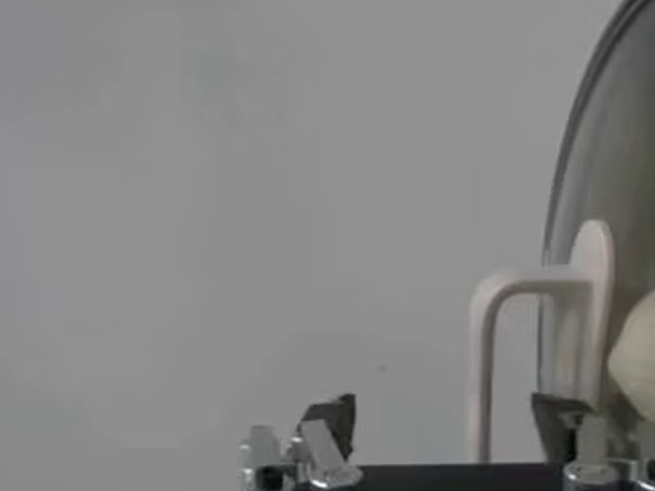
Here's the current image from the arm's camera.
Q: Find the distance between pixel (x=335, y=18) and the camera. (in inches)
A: Pixel (x=335, y=18) is at a depth of 20.7 in.
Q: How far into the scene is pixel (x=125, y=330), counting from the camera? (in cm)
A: The distance from the camera to pixel (x=125, y=330) is 57.2 cm.
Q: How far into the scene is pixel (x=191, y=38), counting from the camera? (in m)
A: From where the picture was taken, pixel (x=191, y=38) is about 0.546 m away.
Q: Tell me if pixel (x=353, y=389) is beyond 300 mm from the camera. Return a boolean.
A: True
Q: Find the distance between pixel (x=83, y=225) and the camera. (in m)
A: Along the camera's viewing axis, pixel (x=83, y=225) is 0.572 m out.
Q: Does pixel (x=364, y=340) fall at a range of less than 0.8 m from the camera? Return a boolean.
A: True
